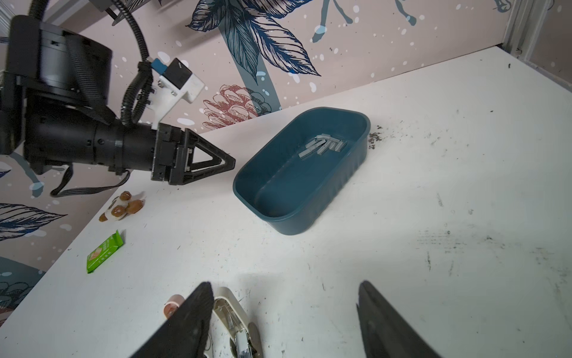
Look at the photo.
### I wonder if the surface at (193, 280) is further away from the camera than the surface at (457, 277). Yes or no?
Yes

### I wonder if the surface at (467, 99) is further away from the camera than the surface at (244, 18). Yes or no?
No

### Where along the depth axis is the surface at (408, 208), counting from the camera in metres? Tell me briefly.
The distance between the lens and the surface at (408, 208) is 0.283m.

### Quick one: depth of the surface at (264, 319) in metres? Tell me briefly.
In this image, the depth of the surface at (264, 319) is roughly 0.259m.

